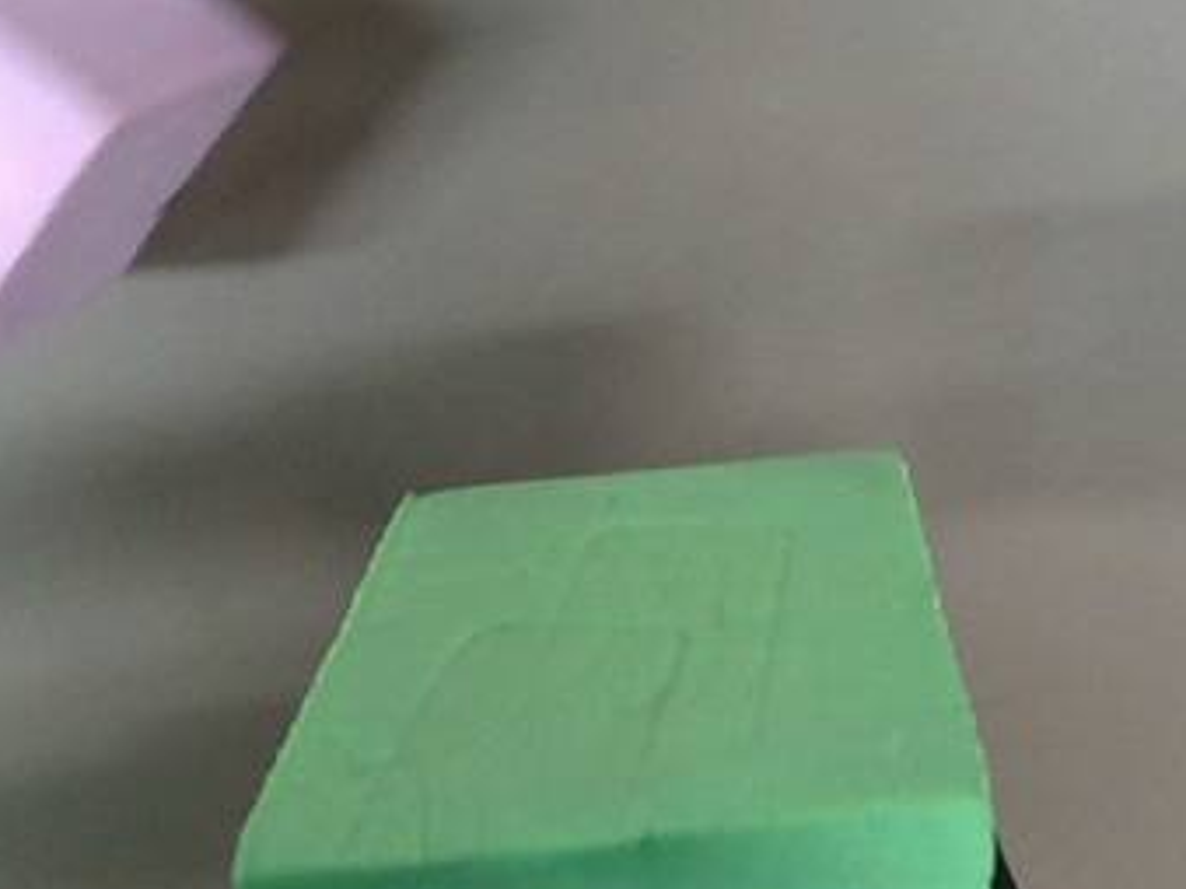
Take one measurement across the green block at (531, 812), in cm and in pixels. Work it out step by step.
Physical size ≈ 5.9 cm
Edge pixels: (253, 812), (988, 812)
Apparent size = 988 − 253 = 735 px
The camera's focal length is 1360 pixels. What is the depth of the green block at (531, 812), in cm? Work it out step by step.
Distance = focal length × physical size ÷ apparent size = 1360 × 5.9 ÷ 735 = 10.9 cm
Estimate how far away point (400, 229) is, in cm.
25.9
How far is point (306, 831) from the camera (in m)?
0.11
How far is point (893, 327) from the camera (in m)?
0.26
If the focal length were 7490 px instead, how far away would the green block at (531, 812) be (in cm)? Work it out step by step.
Distance = focal length × physical size ÷ apparent size = 7490 × 5.9 ÷ 735 = 60.1 cm
